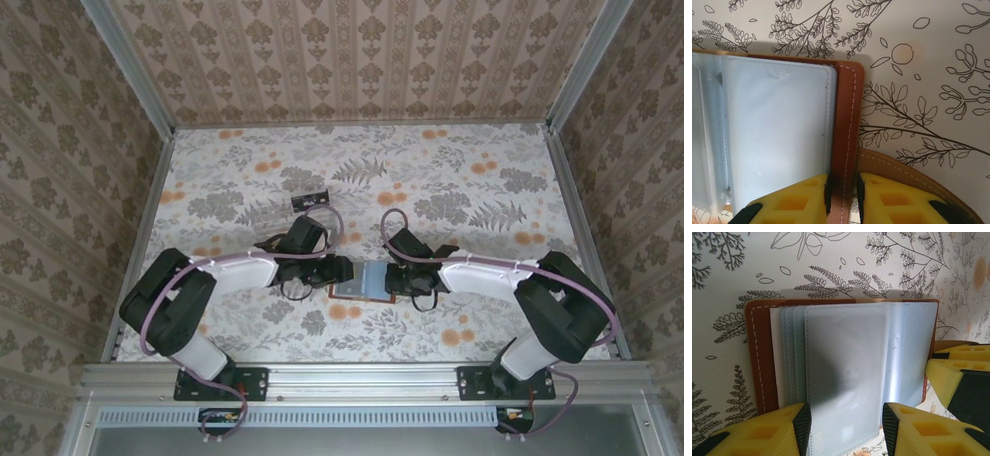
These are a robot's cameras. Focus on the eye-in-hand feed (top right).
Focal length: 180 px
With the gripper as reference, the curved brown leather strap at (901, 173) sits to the right.
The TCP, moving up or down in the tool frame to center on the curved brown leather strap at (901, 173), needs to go 0.9 cm up.
